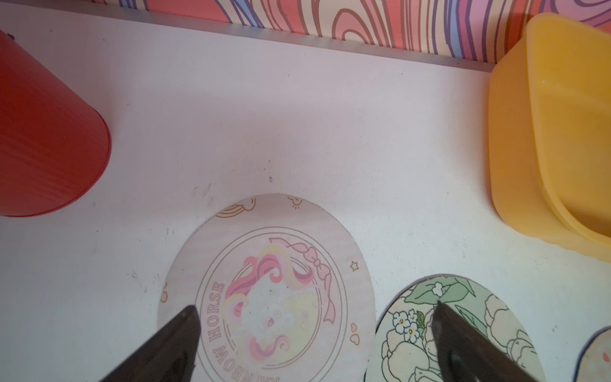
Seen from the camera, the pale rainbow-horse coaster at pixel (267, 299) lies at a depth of 0.204 m.
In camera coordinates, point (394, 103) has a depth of 0.276 m.
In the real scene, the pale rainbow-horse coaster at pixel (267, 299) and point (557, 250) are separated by 0.315 m, point to point.
